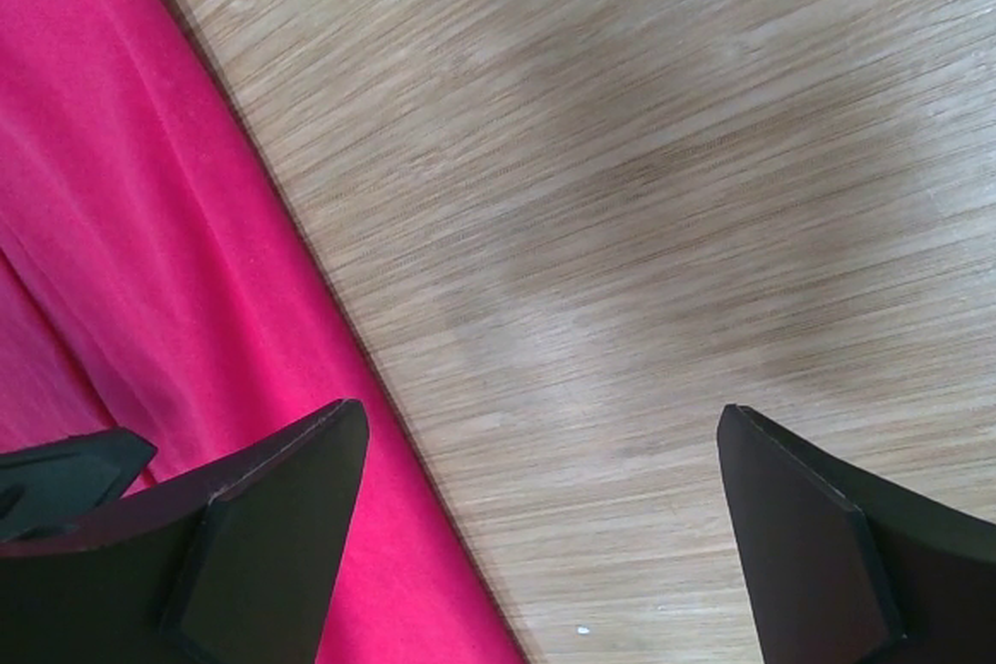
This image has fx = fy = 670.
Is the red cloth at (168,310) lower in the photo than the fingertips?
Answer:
No.
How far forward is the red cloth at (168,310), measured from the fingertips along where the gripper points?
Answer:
Around 0.062 m forward.
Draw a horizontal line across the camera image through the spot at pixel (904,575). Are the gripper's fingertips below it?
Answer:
No.
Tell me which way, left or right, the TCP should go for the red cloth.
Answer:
For the red cloth, it's left.
